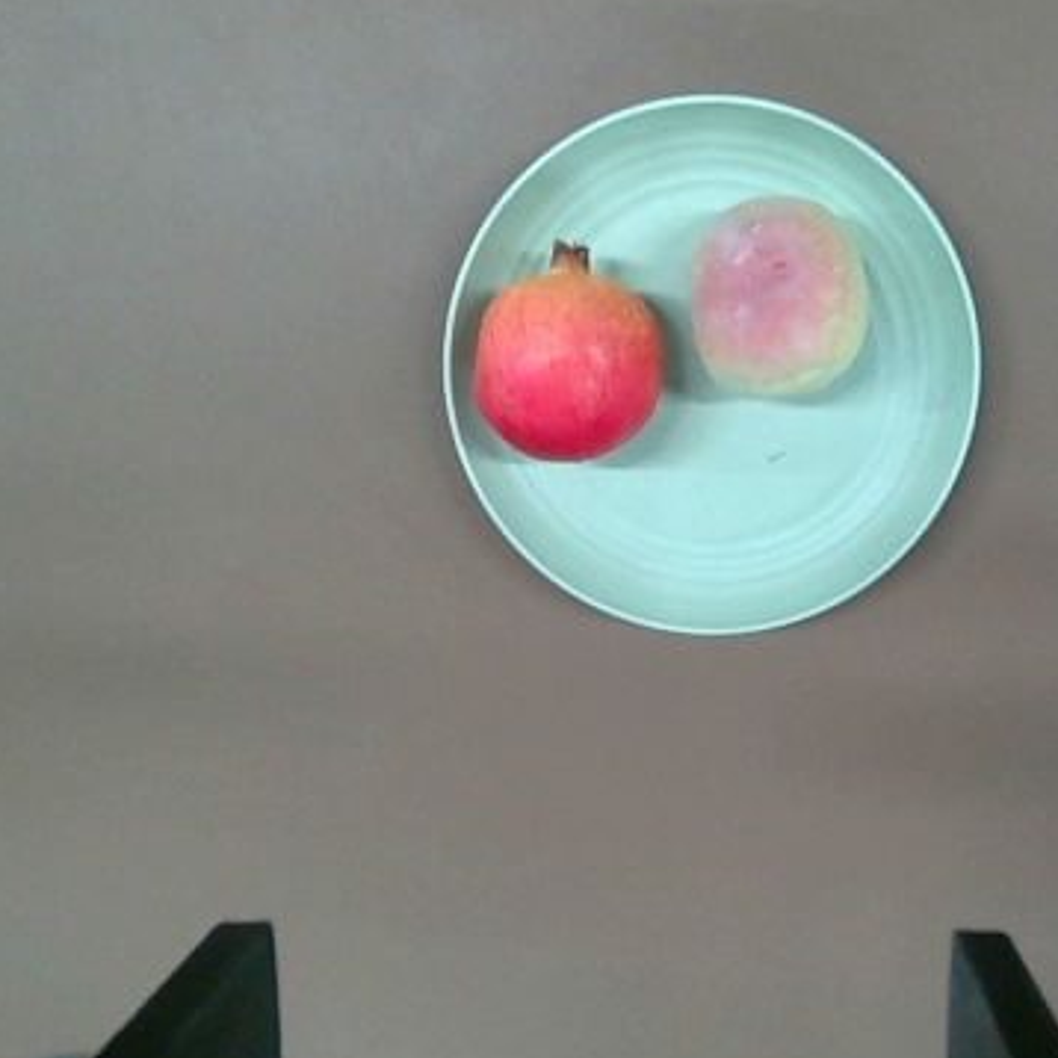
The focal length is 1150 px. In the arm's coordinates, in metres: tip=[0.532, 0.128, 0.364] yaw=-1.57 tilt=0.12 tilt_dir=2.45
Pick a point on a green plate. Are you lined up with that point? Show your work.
Green plate: at (746, 512)
Where the gripper would land: (728, 506)
Error right in the picture ≈ 0.008 m
Error up in the picture ≈ -0.003 m
Picture right, in the arm's axes = (cos(yaw), sin(yaw)) = (cos(-1.57), sin(-1.57)) = (0.001, -1.000)
Picture up, in the arm's axes = (-sin(yaw), cos(yaw)) = (1.000, 0.001)
Move = error right × picture right + error up × picture up = 0.008 × (0.001, -1.000) + (-0.003) × (1.000, 0.001) = (-0.003, -0.008) m
Goal = tip + move = (0.532, 0.128) + (-0.003, -0.008) = (0.529, 0.120) m
Distance to move = √((-0.003)² + (-0.008)²) = 0.009 m
Lined up (within 0.02 m)? 0.009 < 0.02, so yes
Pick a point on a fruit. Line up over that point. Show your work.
Fruit: at (568, 356)
Where the gripper would land: (728, 506)
Error right in the picture ≈ -0.056 m
Error up in the picture ≈ 0.071 m
Picture right, in the arm's axes = (cos(yaw), sin(yaw)) = (cos(-1.57), sin(-1.57)) = (0.001, -1.000)
Picture up, in the arm's axes = (-sin(yaw), cos(yaw)) = (1.000, 0.001)
Move = error right × picture right + error up × picture up = -0.056 × (0.001, -1.000) + 0.071 × (1.000, 0.001) = (0.071, 0.056) m
Goal = tip + move = (0.532, 0.128) + (0.071, 0.056) = (0.603, 0.184) m
Distance to move = √(0.071² + 0.056²) = 0.090 m
Already lined up (within 0.02 m)? 0.090 ≥ 0.02, so no
